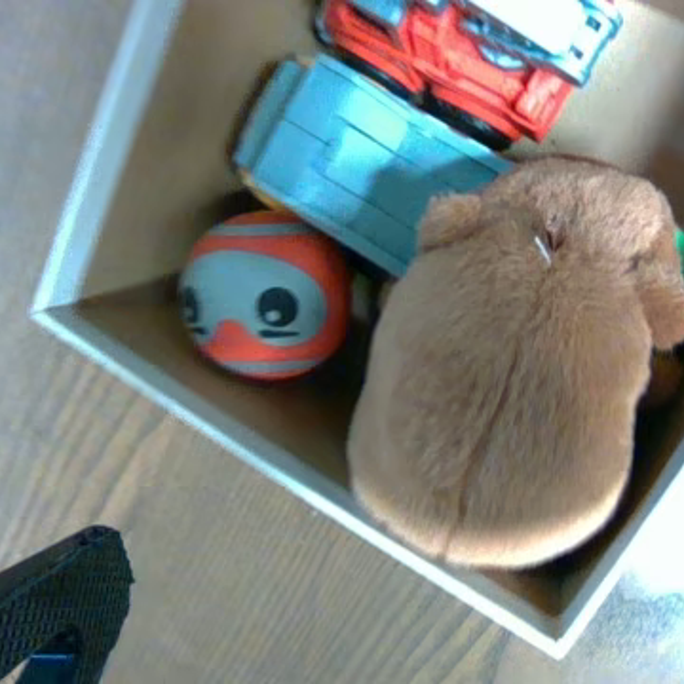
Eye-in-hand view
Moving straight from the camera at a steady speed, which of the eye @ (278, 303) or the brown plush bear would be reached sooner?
the brown plush bear
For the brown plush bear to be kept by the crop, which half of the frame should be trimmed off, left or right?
left
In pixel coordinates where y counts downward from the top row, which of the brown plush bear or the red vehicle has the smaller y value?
the red vehicle
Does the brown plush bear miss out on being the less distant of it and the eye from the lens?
no
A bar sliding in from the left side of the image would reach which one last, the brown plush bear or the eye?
the brown plush bear
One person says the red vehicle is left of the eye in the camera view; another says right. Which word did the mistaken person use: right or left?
left
